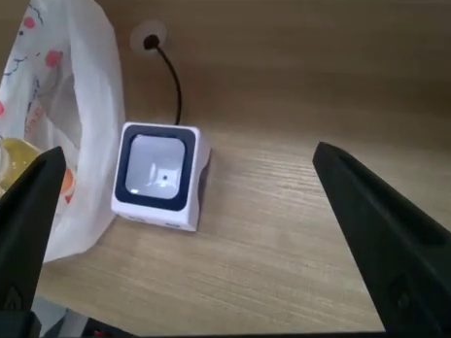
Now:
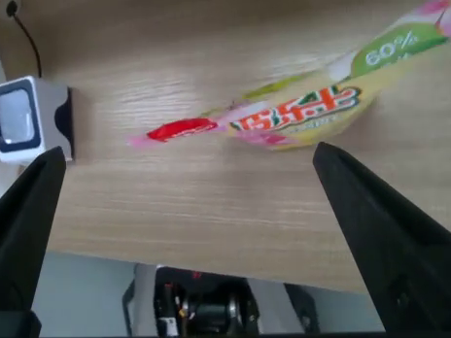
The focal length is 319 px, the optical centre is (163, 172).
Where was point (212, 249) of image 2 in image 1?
out of view
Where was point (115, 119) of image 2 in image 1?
[262, 202]
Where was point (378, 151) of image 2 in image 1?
out of view
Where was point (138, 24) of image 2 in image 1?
[313, 110]
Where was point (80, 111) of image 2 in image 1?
[217, 178]
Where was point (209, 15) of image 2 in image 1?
[404, 129]
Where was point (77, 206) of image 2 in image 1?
[186, 287]
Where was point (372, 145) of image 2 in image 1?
out of view
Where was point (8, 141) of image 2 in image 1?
[133, 190]
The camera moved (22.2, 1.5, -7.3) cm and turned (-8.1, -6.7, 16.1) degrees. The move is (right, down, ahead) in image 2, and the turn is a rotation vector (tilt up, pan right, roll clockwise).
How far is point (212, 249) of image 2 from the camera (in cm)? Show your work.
In image 1: out of view, so can't triangulate
Estimated depth ≈ 36.9 cm
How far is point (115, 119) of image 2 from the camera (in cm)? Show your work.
In image 1: (262, 202)
Lens distortion: small
With the camera's turn undone = (262, 202) rotated by (8.1, 6.7, -16.1) degrees = (303, 122)
Shift in x = 303 - 115 = 188 px
Pixels from centre = 303 - 163 = 140 px
Depth = (focal length * move right - pixels from centre * move ahead) / shift = (319 * 22.2 - 140 * (-7.3)) / 188 = (7081.8 - (-1022)) / 188 = 8103.8 / 188 = 43.1 cm
